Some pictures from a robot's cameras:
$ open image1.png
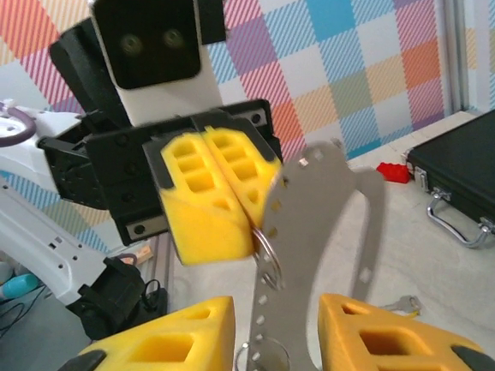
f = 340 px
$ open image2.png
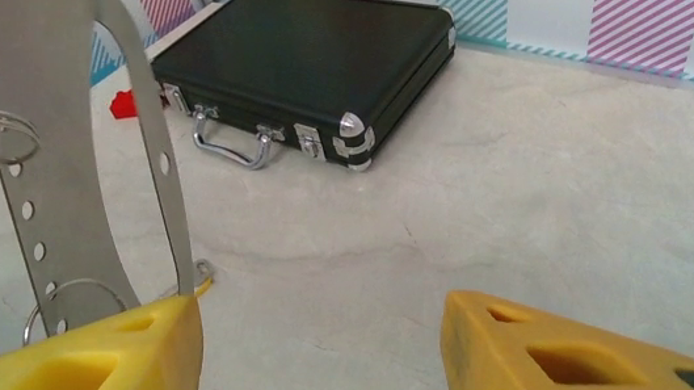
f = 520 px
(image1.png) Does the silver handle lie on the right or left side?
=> Right.
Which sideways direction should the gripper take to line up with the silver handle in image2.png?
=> Left.
